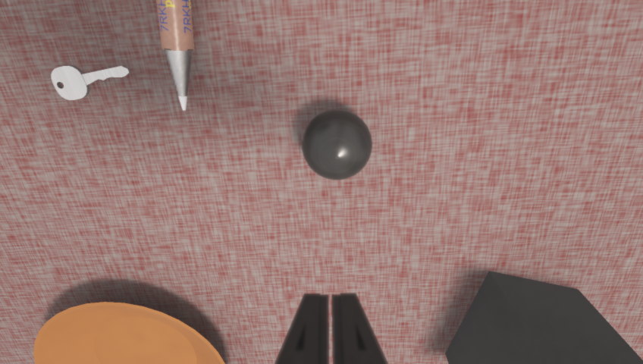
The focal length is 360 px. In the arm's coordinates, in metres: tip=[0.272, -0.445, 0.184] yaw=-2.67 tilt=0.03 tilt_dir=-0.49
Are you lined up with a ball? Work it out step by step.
Ball: pixel (336, 144)
Where the gripper would land: (331, 160)
Gap right in the picture ~ 0.003 m
Gap up in the picture ~ 0.008 m
Picture right, in the arm's axes = (cos(yaw), sin(yaw)) = (cos(-2.67), sin(-2.67)) = (-0.891, -0.454)
Picture up, in the arm's axes = (-sin(yaw), cos(yaw)) = (0.454, -0.891)
Move = gap right * picture right + gap up * picture up = 0.003 * (-0.891, -0.454) + 0.008 * (0.454, -0.891) = (0.001, -0.008) m
Goal = tip + move = (0.272, -0.445) + (0.001, -0.008) = (0.273, -0.453) m
Length of the move = sqrt(0.001**2 + (-0.008)**2) = 0.008 m
Lined up (within 0.02 m)? 0.008 < 0.02, so yes
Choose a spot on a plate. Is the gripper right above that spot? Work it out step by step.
Plate: pixel (119, 337)
Where the gripper would land: (331, 160)
Gap right in the picture ~ -0.175 m
Gap up in the picture ~ -0.169 m
Picture right, in the arm's axes = (cos(yaw), sin(yaw)) = (cos(-2.67), sin(-2.67)) = (-0.891, -0.454)
Picture up, in the arm's axes = (-sin(yaw), cos(yaw)) = (0.454, -0.891)
Move = gap right * picture right + gap up * picture up = -0.175 * (-0.891, -0.454) + (-0.169) * (0.454, -0.891) = (0.079, 0.230) m
Goal = tip + move = (0.272, -0.445) + (0.079, 0.230) = (0.351, -0.215) m
Length of the move = sqrt(0.079**2 + 0.230**2) = 0.243 m
Lined up (within 0.02 m)? 0.243 >= 0.02, so no
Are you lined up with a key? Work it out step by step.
Key: pixel (81, 80)
Where the gripper would land: (331, 160)
Gap right in the picture ~ -0.146 m
Gap up in the picture ~ 0.036 m
Picture right, in the arm's axes = (cos(yaw), sin(yaw)) = (cos(-2.67), sin(-2.67)) = (-0.891, -0.454)
Picture up, in the arm's axes = (-sin(yaw), cos(yaw)) = (0.454, -0.891)
Move = gap right * picture right + gap up * picture up = -0.146 * (-0.891, -0.454) + 0.036 * (0.454, -0.891) = (0.146, 0.034) m
Goal = tip + move = (0.272, -0.445) + (0.146, 0.034) = (0.418, -0.411) m
Length of the move = sqrt(0.146**2 + 0.034**2) = 0.150 m
Lined up (within 0.02 m)? 0.150 >= 0.02, so no
